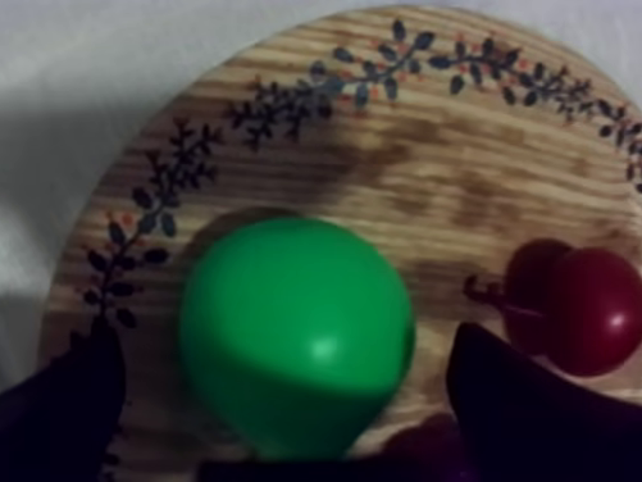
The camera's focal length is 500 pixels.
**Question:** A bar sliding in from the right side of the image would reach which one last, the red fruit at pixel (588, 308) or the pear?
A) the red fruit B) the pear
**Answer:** B) the pear

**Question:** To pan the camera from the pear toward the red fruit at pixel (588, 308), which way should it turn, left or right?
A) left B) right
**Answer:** B) right

